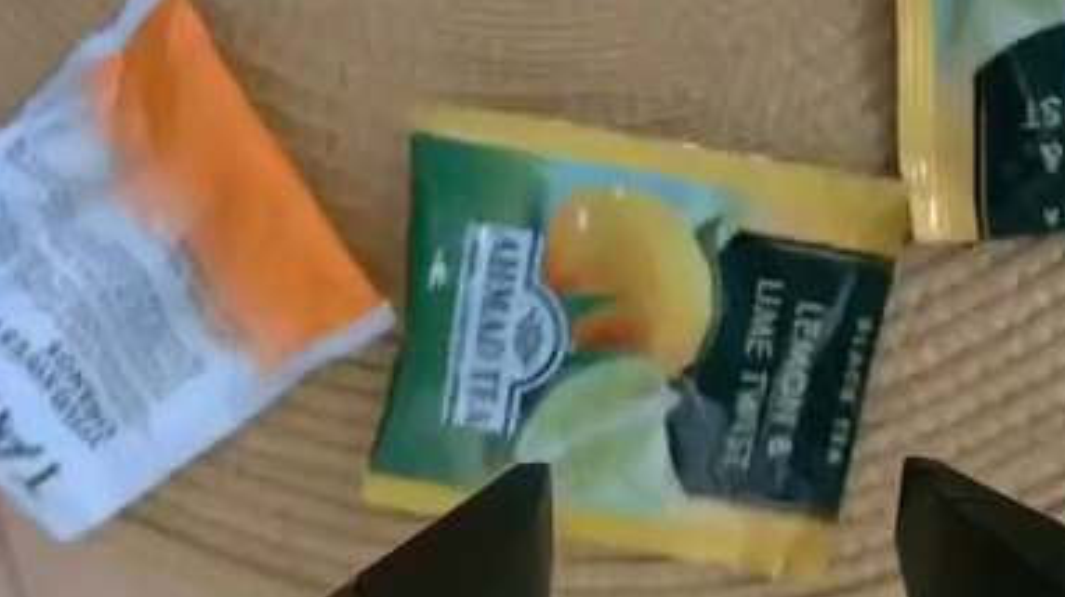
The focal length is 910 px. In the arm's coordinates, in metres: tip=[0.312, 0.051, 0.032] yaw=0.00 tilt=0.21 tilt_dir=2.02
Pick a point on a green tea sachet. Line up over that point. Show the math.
Green tea sachet: pixel (650, 277)
Spot straight below the gripper: (744, 435)
Offset right in the picture ≈ -0.015 m
Offset up in the picture ≈ 0.025 m
Picture right, in the arm's axes = (cos(yaw), sin(yaw)) = (cos(0.00), sin(0.00)) = (1.000, 0.000)
Picture up, in the arm's axes = (-sin(yaw), cos(yaw)) = (0.000, 1.000)
Move = offset right × picture right + offset up × picture up = -0.015 × (1.000, 0.000) + 0.025 × (0.000, 1.000) = (-0.015, 0.025) m
Target = tip + move = (0.312, 0.051) + (-0.015, 0.025) = (0.297, 0.076) m
Distance to move = √((-0.015)² + 0.025²) = 0.029 m
Lined up before moving (within 0.02 m)? 0.029 ≥ 0.02, so no
